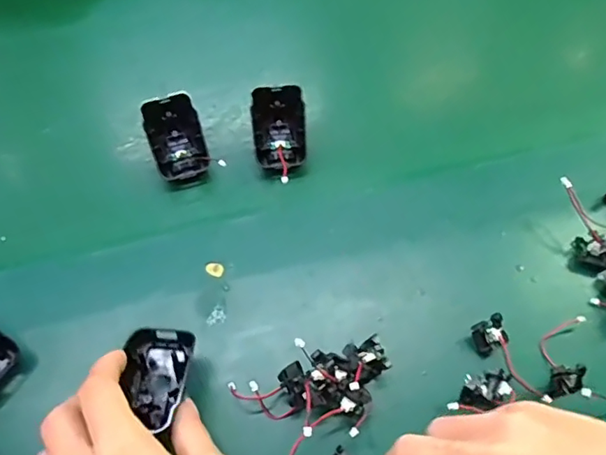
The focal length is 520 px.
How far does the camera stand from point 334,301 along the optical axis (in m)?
0.37

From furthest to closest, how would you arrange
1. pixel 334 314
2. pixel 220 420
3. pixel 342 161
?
pixel 342 161 > pixel 334 314 > pixel 220 420

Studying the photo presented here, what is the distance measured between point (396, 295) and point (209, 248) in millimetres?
142

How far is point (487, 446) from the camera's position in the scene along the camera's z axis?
0.770ft

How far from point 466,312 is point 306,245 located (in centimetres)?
12.3

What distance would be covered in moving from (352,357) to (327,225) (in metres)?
0.11

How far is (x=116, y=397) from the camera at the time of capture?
25.0 centimetres

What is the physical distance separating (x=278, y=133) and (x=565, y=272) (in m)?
0.25

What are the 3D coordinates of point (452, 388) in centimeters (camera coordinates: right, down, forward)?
(9.7, 10.5, 33.7)

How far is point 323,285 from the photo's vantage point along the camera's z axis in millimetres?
375

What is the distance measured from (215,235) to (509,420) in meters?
0.24

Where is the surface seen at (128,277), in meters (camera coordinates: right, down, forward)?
(-0.127, 0.036, 0.377)

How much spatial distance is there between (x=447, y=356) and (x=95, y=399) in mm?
219

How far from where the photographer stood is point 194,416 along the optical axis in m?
0.29

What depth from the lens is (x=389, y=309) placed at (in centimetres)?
36.2

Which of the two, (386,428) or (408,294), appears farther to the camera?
(408,294)

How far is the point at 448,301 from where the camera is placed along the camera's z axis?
1.201ft

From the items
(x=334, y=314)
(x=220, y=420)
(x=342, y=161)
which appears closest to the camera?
(x=220, y=420)

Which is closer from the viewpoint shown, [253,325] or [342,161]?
[253,325]

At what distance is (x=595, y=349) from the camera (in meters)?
0.35

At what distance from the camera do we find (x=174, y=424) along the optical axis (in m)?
0.28

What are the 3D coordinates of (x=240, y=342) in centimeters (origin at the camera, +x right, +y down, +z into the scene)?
(-4.3, 7.9, 35.3)

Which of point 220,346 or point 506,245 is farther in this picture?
point 506,245
